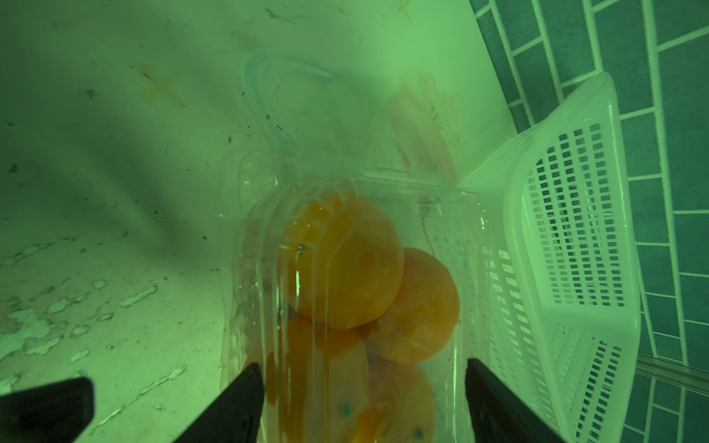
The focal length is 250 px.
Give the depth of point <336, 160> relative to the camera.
20.7cm

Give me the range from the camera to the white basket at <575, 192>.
34.1cm

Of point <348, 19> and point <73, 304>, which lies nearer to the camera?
Point <73, 304>

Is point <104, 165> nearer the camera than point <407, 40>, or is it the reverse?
Point <104, 165>

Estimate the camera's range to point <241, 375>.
8.5cm

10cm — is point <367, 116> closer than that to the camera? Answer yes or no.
No

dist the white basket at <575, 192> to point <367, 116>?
31.6cm

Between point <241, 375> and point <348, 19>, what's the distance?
25.3cm

